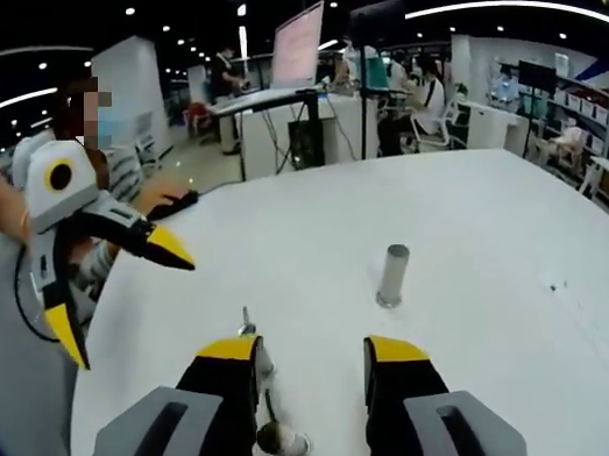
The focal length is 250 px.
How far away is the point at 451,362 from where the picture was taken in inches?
6.40

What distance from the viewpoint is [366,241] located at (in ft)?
1.029

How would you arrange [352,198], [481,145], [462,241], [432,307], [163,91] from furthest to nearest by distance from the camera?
[163,91] > [481,145] > [352,198] > [462,241] > [432,307]

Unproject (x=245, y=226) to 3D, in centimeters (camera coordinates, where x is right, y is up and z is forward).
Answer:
(-9.0, 0.3, 36.9)

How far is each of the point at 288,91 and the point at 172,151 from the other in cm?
455.5

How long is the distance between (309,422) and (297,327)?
0.302 feet

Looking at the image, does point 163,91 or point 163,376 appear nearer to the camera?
point 163,376

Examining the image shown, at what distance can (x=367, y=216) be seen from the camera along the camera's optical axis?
0.362 meters

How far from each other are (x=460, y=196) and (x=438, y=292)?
26.1 centimetres

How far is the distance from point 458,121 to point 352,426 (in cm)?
368.7

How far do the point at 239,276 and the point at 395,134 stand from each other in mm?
2167

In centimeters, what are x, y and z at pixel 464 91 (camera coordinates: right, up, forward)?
(252.4, 218.2, 287.5)

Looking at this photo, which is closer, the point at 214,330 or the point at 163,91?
the point at 214,330

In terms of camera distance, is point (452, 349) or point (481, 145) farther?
point (481, 145)

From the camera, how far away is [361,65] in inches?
56.83

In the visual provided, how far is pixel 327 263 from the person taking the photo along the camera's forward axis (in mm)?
286

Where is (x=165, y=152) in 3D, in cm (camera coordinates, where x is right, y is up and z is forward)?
(-256.3, 139.7, 391.9)

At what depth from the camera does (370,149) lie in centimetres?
204.3

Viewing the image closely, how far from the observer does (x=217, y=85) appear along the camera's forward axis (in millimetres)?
2914

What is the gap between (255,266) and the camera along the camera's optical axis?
0.290 meters

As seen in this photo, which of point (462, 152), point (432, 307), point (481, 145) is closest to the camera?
point (432, 307)

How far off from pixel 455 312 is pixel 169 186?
51.4 cm

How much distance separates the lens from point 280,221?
14.57 inches
